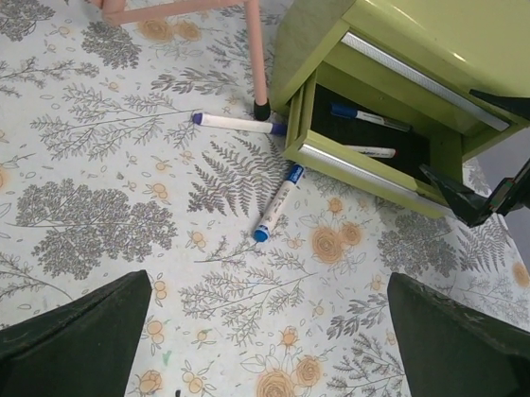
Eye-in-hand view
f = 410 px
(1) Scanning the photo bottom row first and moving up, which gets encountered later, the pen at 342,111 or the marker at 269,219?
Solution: the pen
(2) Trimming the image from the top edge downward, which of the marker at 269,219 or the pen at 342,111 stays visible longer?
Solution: the marker
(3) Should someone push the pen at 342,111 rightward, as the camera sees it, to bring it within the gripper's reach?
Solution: no
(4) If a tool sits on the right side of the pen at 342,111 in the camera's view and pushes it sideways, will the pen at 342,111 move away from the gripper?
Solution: no
